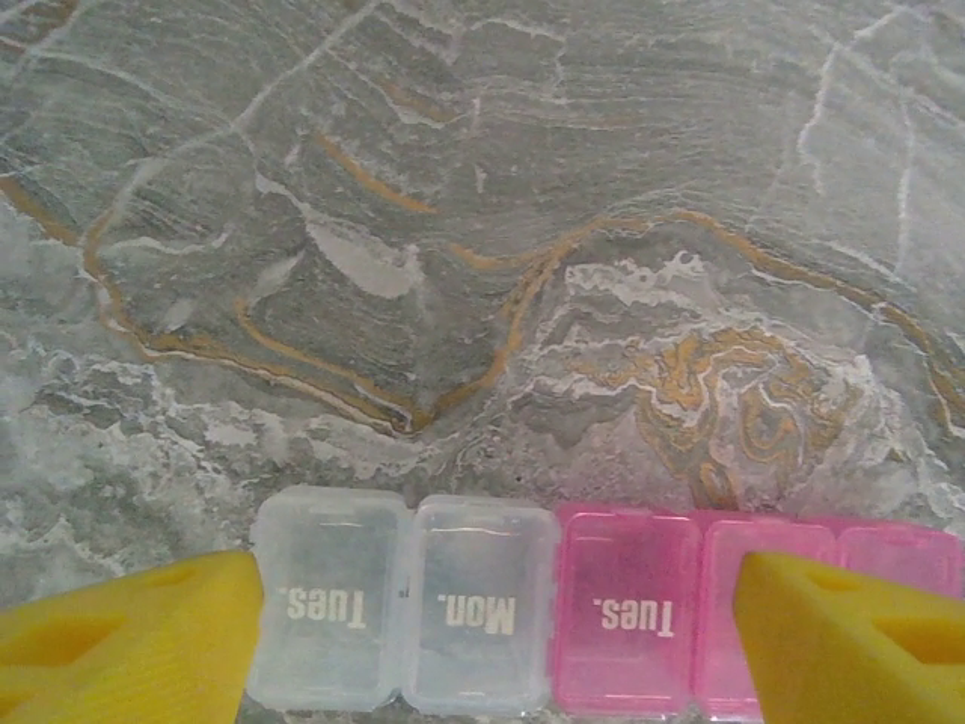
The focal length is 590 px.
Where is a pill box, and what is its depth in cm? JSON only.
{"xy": [480, 579], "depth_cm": 11.5}
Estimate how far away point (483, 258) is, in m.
0.14
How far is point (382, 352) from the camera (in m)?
0.14
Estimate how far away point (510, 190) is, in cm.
13.8
